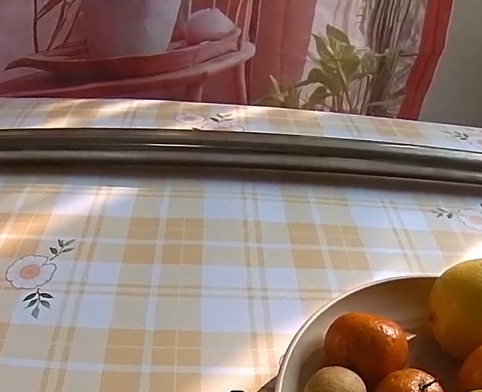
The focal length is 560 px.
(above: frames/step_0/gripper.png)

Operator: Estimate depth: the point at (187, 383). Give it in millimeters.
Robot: about 258 mm
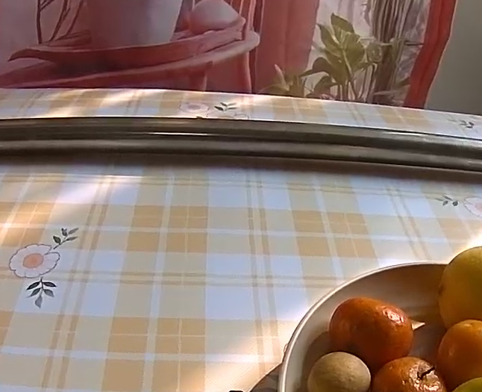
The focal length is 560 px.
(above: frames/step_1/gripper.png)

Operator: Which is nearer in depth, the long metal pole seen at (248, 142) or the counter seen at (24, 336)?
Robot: the counter
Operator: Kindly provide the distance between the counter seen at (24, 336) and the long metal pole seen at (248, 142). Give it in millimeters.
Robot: about 223 mm
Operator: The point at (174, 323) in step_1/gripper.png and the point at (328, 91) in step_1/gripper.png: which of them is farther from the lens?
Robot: the point at (328, 91) in step_1/gripper.png
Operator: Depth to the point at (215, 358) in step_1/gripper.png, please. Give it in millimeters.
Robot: about 265 mm
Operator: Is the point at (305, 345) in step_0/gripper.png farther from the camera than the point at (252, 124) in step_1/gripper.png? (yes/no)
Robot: no
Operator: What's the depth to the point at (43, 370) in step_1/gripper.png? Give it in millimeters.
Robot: about 250 mm
